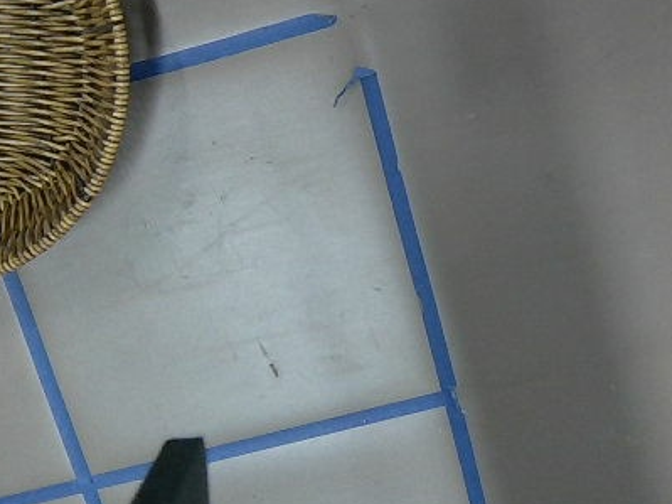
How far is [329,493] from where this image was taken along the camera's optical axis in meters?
0.50

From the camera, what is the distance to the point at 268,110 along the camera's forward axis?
43.9 centimetres

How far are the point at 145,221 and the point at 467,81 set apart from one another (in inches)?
7.95

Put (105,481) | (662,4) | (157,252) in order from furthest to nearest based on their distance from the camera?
1. (105,481)
2. (157,252)
3. (662,4)

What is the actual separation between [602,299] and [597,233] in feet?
0.13

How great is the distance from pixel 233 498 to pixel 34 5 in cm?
31.4

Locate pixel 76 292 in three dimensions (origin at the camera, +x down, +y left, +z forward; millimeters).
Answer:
(24, 154, 472)

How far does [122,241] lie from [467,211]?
0.20 meters

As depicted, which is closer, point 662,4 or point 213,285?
point 662,4

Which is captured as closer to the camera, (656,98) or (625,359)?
(656,98)

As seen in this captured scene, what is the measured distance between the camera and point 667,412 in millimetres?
473

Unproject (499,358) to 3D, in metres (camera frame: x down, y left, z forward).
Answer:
(0.064, -0.098, 0.469)

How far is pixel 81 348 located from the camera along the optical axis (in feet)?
1.58

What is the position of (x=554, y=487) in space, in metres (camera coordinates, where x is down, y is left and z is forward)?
(0.146, -0.136, 0.489)

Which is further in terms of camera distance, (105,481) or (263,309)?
(105,481)

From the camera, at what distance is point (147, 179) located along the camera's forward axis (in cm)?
45.2

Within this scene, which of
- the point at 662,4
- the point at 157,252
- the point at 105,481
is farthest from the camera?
the point at 105,481

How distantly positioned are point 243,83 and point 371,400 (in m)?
0.20

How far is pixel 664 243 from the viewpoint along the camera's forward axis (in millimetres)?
447

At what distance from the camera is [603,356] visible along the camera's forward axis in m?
0.47

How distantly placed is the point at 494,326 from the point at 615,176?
0.11m

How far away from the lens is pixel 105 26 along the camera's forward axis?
1.341 ft

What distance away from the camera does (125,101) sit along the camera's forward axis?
0.41 meters
